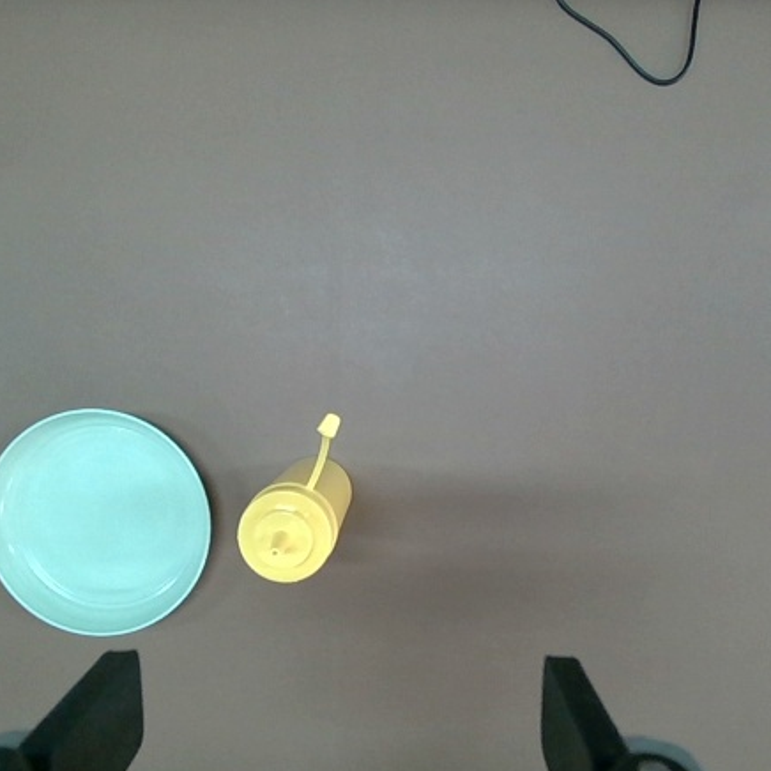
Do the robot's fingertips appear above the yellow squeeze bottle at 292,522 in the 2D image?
Nope.
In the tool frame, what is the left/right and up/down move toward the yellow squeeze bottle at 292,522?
Shift 5.0 cm to the left and 3.4 cm down.
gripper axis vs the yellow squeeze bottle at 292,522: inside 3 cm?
Nope.
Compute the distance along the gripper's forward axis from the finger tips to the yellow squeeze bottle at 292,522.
That'd be 26.8 cm.
